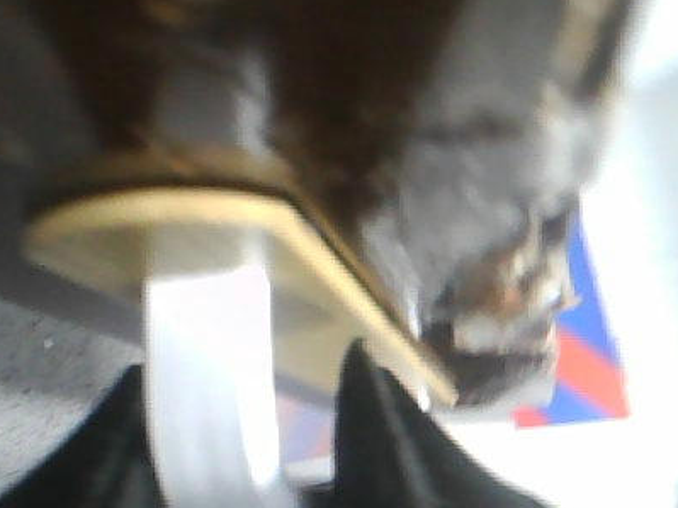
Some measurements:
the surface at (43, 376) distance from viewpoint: 32 cm
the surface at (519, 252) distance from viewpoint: 11 cm
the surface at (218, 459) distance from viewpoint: 9 cm
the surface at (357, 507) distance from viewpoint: 11 cm
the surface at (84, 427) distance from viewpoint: 10 cm
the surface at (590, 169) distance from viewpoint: 9 cm
